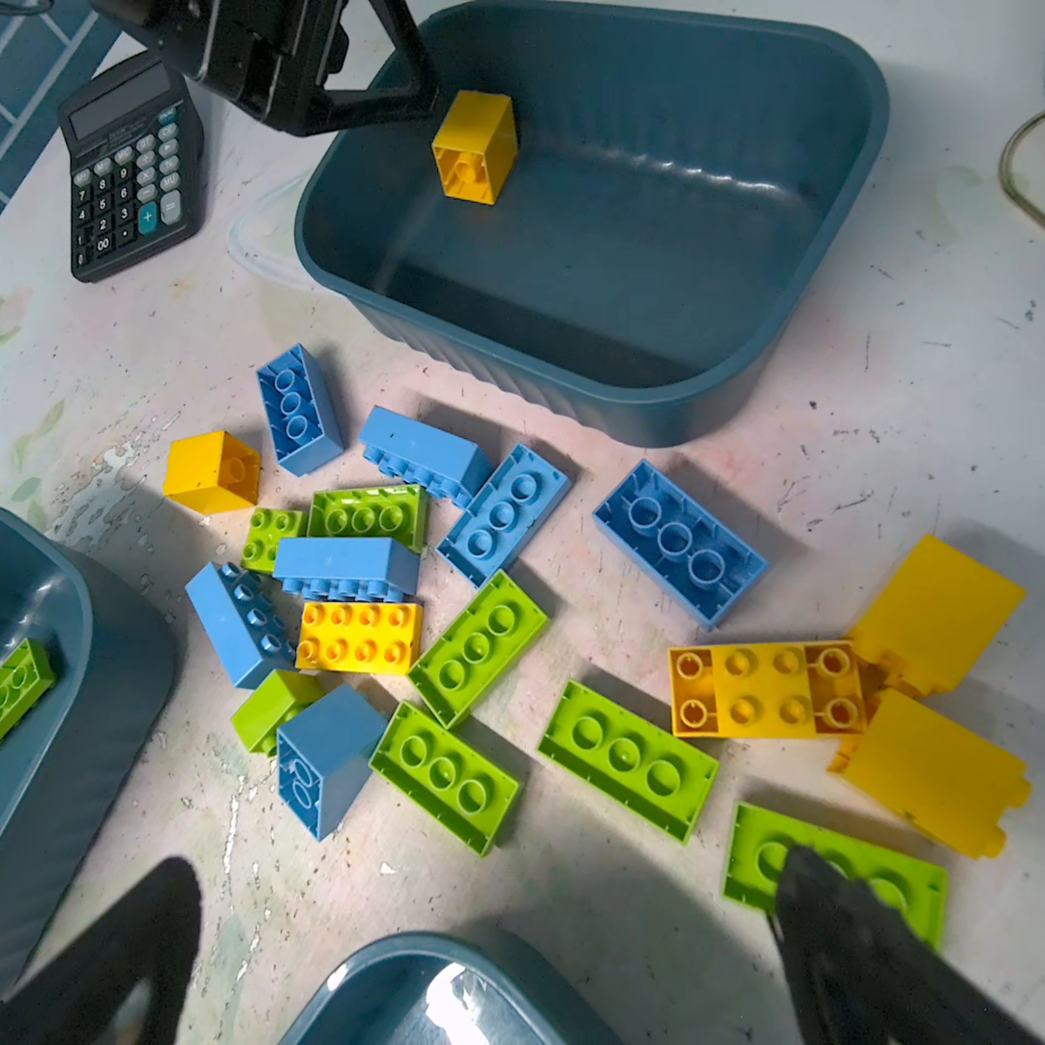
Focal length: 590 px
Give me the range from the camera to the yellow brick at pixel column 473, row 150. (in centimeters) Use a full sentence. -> The yellow brick at pixel column 473, row 150 is at a depth of 31.5 centimeters.
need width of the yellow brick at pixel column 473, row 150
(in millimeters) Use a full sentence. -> Side to side, the width of the yellow brick at pixel column 473, row 150 is about 47 millimeters.
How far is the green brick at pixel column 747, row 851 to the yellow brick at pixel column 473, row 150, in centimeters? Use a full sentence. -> The vector from the green brick at pixel column 747, row 851 to the yellow brick at pixel column 473, row 150 has a length of 33.3 centimeters.
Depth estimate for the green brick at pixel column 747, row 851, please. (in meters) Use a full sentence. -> The estimated depth of the green brick at pixel column 747, row 851 from the camera is 0.210 meters.
